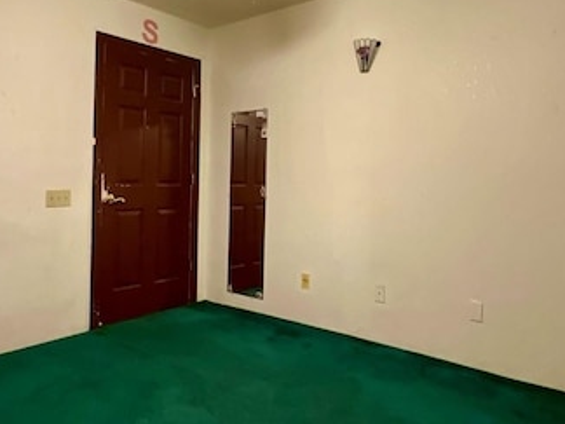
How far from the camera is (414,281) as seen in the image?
2.86 meters

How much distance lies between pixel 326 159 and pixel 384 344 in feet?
4.43

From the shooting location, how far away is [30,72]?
2844mm

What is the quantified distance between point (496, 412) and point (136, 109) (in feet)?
10.2

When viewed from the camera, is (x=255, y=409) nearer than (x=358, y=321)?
Yes

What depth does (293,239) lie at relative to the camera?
349 centimetres

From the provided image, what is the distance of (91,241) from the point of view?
327 centimetres

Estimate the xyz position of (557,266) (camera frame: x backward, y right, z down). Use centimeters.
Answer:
(-235, 148, 28)

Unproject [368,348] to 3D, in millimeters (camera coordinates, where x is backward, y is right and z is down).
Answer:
(-3006, 582, 889)

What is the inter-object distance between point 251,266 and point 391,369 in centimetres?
159

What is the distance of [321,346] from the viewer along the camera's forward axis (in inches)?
120

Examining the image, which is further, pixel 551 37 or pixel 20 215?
pixel 20 215

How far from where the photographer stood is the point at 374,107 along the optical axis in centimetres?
297

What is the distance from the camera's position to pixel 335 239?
3.24 meters

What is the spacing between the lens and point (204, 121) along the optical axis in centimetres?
396

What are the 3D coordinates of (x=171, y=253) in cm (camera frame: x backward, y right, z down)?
(-383, -95, 34)

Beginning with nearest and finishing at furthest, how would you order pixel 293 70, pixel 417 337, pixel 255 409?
pixel 255 409 → pixel 417 337 → pixel 293 70

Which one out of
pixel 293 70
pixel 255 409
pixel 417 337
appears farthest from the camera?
pixel 293 70

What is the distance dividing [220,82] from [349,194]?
5.43ft

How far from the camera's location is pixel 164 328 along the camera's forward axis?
334 centimetres

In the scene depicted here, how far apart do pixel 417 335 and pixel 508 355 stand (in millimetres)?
535

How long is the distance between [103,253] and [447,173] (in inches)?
98.9

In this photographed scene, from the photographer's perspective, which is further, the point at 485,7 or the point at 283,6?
the point at 283,6
